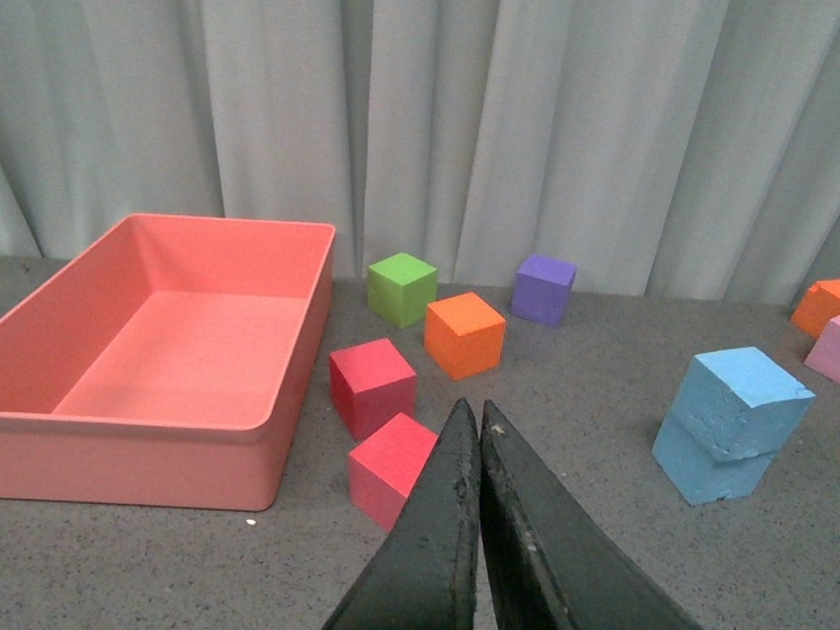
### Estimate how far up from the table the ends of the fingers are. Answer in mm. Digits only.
281

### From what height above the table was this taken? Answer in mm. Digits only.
352

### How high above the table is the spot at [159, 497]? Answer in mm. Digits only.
17

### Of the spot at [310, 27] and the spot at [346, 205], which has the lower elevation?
spot at [346, 205]

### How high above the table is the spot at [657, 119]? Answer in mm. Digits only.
234

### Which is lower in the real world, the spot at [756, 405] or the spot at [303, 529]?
spot at [303, 529]

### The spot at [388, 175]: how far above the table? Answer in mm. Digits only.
151

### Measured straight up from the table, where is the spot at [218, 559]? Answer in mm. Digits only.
0

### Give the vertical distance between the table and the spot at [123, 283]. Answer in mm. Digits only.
45

